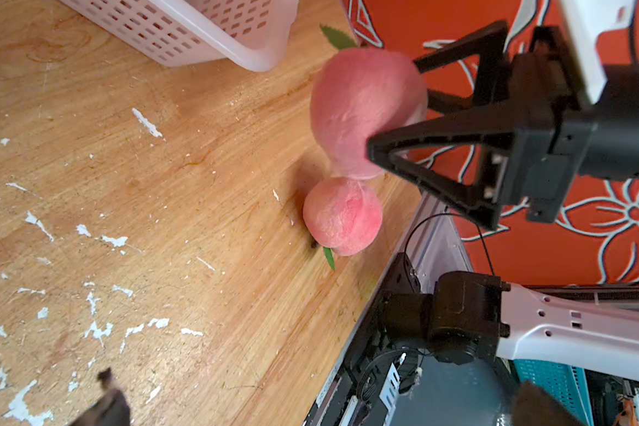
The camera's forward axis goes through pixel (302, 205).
Question: Using a camera-centered coordinate system with x right, y up, z backward, where is the peach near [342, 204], in cm?
Answer: (3.3, -0.4, -36.1)

